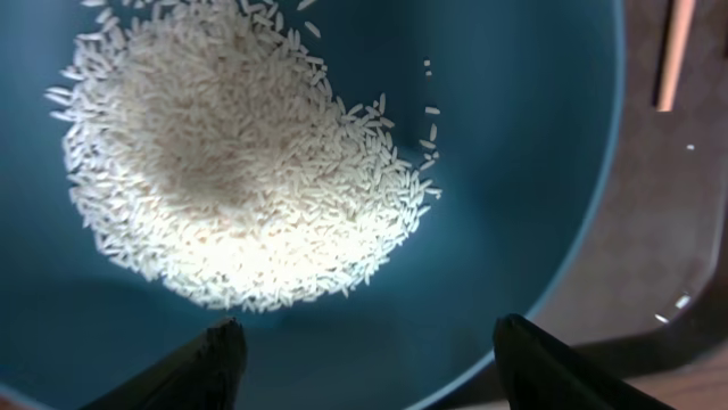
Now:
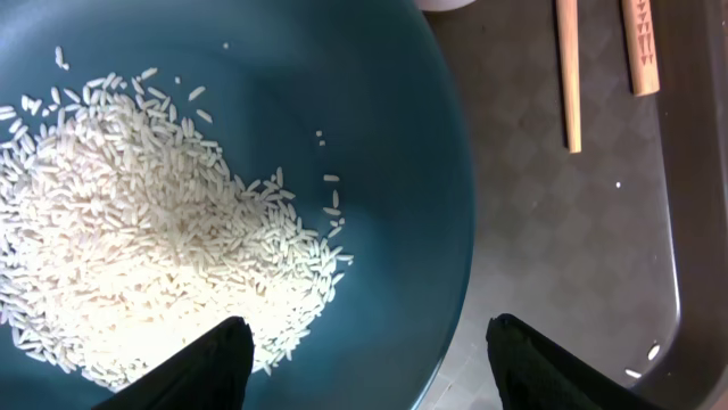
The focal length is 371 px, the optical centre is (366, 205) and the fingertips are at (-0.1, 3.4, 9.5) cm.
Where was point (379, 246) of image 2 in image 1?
[470, 185]
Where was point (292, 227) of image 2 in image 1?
[388, 156]
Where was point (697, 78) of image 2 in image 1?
out of view
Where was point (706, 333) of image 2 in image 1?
out of view
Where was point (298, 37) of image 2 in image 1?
out of view
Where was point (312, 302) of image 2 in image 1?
[395, 231]
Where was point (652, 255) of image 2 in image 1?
[703, 216]
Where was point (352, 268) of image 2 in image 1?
[439, 202]
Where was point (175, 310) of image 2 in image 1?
[267, 227]
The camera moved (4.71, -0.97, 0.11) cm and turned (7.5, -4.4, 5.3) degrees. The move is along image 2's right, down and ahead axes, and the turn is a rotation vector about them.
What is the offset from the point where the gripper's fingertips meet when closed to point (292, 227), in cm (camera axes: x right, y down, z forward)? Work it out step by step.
Match in image 1: (388, 156)
Lens distortion: small
Without the rotation = (388, 156) rotated by (-7.5, 4.4, -5.3) degrees = (414, 201)
Disparity in x = 414 - 292 = 122 px
Pixels from centre = 414 - 366 = 48 px
Depth = (focal length * move right - pixels from centre * move ahead) / disparity = (371 * 4.71 - 48 * 0.11) / 122 = (1747.41 - 5.28) / 122 = 1742.13 / 122 = 14.3 cm
Right of the camera = (x - centre x) * depth / focal length = (292 - 366) * 14.3 / 371 = -2.9 cm
Down from the camera = (y - centre y) * depth / focal length = (227 - 205) * 14.3 / 371 = 0.8 cm
From the fingertips = (right, down, depth) - fingertips = (-2.9, 0.8, 14.3) - (-0.1, 3.4, 9.5) = (-2.8, -2.6, 4.8) cm
If I closed now, would that point be between the fingertips? no
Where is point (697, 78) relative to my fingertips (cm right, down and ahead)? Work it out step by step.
Match in image 1: out of view, so can't triangulate
Depth: about 13.6 cm
Right of the camera: about 12.3 cm
Down from the camera: about -4.7 cm
From the fingertips = (right, down, depth) - fingertips = (12.3, -4.7, 13.6) - (-0.1, 3.4, 9.5) = (12.4, -8.1, 4.1) cm
If I closed now, would that point be between the fingertips? no
